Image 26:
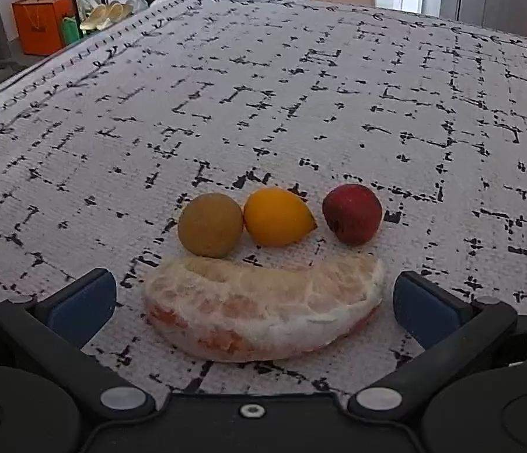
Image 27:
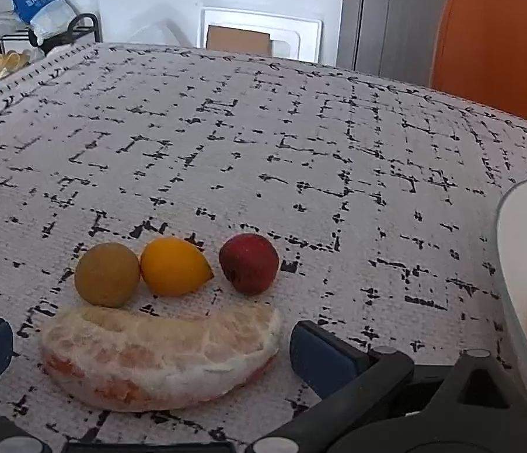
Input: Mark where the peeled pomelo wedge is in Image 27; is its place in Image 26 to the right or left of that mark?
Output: Right
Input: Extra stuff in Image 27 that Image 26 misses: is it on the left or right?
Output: Right
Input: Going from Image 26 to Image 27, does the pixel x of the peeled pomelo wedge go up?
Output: No
